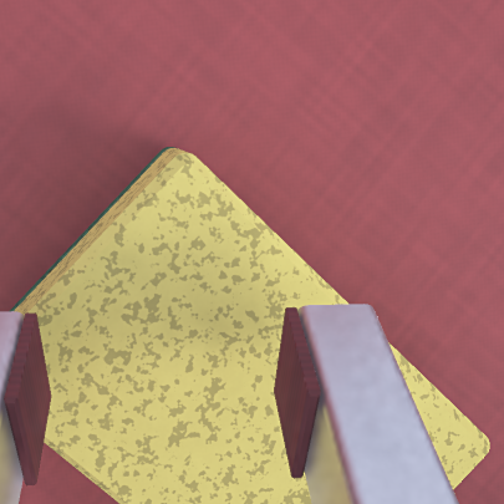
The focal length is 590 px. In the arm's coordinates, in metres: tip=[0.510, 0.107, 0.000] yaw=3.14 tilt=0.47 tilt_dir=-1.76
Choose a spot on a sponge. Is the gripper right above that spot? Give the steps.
Sponge: at (189, 354)
Going straight down, the gripper lands at: (156, 329)
Gap right in the image ~ 0.007 m
Gap up in the image ~ -0.005 m
Image right, in the arm's axes = (cos(yaw), sin(yaw)) = (cos(3.14), sin(3.14)) = (-1.000, 0.002)
Image up, in the arm's axes = (-sin(yaw), cos(yaw)) = (-0.002, -1.000)
Move = gap right * image right + gap up * image up = 0.007 * (-1.000, 0.002) + (-0.005) * (-0.002, -1.000) = (-0.007, 0.005) m
Goal = tip + move = (0.510, 0.107) + (-0.007, 0.005) = (0.503, 0.112) m
Length of the move = sqrt((-0.007)**2 + 0.005**2) = 0.009 m
Lined up (within 0.02 m)? 0.009 < 0.02, so yes
